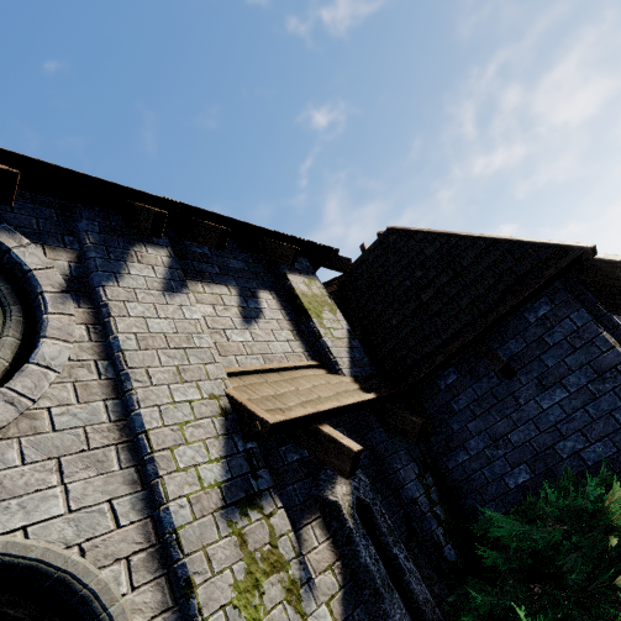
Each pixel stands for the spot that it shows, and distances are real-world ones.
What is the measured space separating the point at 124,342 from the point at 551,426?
496cm

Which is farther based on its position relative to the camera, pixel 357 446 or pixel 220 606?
pixel 357 446

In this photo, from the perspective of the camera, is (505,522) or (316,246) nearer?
(505,522)

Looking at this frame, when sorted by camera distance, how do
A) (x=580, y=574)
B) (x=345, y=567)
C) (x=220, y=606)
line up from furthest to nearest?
(x=345, y=567) > (x=580, y=574) > (x=220, y=606)

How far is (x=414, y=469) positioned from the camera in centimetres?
518

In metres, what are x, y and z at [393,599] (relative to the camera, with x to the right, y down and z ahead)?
(0.78, 2.63, 3.76)

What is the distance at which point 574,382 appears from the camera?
4712mm

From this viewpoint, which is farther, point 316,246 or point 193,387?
point 316,246

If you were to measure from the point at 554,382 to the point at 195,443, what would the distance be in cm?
429

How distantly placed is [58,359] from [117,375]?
1.44 ft

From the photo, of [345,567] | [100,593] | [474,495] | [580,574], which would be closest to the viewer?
[100,593]

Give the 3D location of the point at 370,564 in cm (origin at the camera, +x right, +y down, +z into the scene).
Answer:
(59, 238, 386)

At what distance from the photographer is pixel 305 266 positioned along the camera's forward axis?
7.09 metres

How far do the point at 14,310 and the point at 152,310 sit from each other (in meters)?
1.06

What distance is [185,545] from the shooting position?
9.47 feet

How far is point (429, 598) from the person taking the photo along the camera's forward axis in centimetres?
404

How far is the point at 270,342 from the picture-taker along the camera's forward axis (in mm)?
5332

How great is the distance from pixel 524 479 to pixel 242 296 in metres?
4.42

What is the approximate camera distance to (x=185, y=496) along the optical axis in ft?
10.2

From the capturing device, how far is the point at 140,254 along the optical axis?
448cm

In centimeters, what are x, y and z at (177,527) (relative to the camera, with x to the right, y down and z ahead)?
(-90, 149, 292)

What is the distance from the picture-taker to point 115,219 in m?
4.60

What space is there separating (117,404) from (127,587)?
125cm
